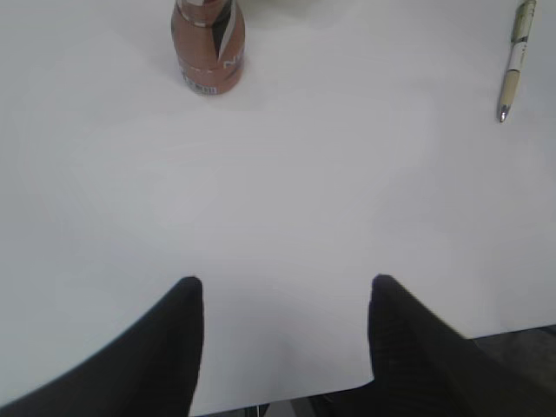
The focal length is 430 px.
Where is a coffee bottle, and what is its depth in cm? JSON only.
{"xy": [207, 26], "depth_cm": 29.8}
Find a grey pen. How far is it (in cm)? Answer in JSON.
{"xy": [522, 23], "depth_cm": 44.2}
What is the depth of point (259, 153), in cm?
39.2
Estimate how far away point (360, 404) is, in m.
0.37
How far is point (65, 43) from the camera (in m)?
0.39
